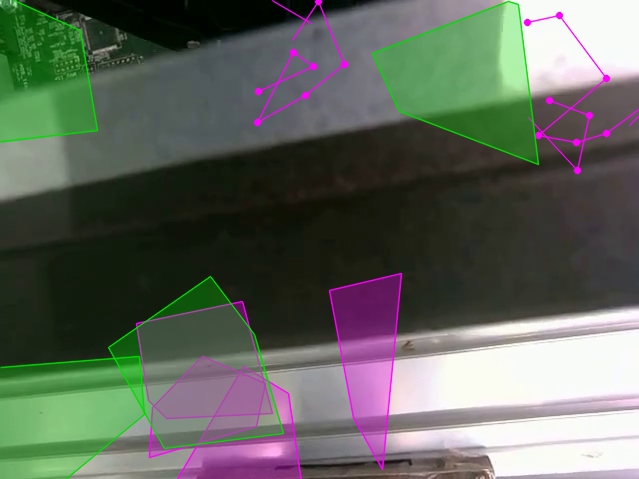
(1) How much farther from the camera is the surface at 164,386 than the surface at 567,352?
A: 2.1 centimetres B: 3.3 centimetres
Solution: B
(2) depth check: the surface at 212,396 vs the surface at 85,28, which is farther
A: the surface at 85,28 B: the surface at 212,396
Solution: B
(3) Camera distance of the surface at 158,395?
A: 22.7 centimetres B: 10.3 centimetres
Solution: A
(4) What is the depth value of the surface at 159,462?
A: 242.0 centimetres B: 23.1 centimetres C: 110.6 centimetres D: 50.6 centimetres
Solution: B
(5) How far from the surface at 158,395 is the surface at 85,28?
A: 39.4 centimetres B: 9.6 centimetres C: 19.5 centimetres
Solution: C
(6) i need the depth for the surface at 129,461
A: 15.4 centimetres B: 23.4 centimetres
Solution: B
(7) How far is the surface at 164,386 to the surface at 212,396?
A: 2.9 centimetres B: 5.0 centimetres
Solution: A
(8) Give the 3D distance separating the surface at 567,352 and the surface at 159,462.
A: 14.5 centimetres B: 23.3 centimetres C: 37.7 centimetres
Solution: B
